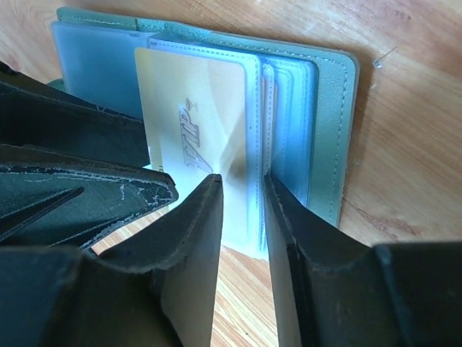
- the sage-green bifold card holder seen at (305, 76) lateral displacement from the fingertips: Right 25 mm.
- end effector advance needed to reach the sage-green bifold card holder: 12 mm.
